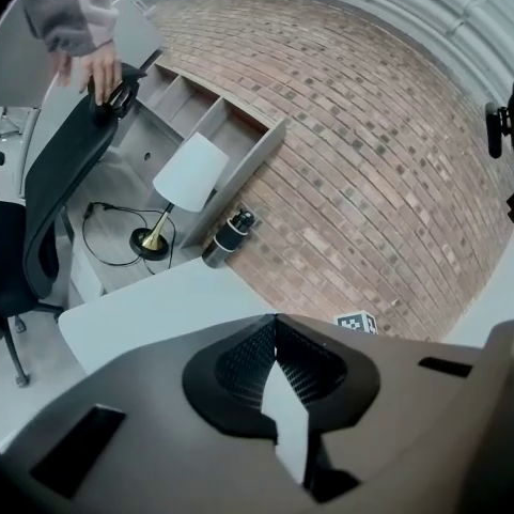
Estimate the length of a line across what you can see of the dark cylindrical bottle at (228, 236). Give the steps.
Physical size ≈ 25.4 cm
Endpoints: (209, 265), (247, 210)
Size in the image = √((247 - 209)² + (265 - 210)²) = 67 px
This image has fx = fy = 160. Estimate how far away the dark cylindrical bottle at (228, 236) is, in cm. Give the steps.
Depth = focal length × physical size / size in the image = 160 × 25.4 / 67 = 60.7 cm
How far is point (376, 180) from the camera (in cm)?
57.5
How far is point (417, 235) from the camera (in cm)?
56.9
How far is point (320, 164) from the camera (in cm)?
60.4
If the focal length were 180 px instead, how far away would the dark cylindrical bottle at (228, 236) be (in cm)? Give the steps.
Depth = focal length × physical size / size in the image = 180 × 25.4 / 67 = 68.2 cm
